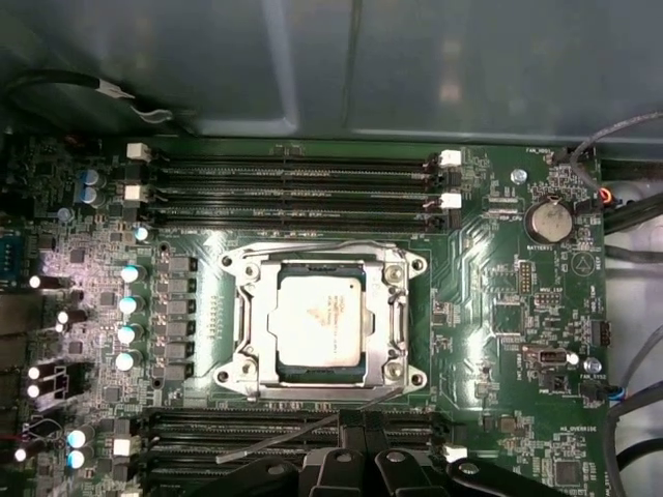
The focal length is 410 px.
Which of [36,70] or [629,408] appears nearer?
[36,70]

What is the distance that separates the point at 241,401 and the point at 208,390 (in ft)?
0.055

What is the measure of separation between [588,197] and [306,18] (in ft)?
0.560

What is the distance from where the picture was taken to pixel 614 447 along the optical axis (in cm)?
19.2

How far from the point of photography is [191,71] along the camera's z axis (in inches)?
6.13

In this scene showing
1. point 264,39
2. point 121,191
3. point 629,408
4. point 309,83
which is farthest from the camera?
point 121,191

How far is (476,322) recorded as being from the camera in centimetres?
20.3

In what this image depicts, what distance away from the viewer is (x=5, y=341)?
7.23 inches

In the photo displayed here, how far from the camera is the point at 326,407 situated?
0.197m

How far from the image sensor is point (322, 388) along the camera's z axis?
0.197 metres

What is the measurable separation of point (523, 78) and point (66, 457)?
0.260m

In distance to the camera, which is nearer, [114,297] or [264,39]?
[264,39]

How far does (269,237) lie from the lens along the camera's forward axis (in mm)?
204

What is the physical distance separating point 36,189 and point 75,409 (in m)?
0.111

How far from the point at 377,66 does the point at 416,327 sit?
0.120m

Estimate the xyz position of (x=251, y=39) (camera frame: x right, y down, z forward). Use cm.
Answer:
(-2.6, -7.1, 13.4)

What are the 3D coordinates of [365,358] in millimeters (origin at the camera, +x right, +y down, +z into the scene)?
(16, 50, 194)

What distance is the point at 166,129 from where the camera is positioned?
0.203 meters

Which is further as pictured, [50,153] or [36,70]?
[50,153]

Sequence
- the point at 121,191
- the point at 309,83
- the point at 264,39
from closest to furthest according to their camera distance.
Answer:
the point at 264,39 < the point at 309,83 < the point at 121,191

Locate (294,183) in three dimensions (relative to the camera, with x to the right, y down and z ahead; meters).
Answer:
(-0.018, -0.035, 0.203)

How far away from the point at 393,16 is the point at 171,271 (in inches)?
5.75

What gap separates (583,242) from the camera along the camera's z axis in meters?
0.207
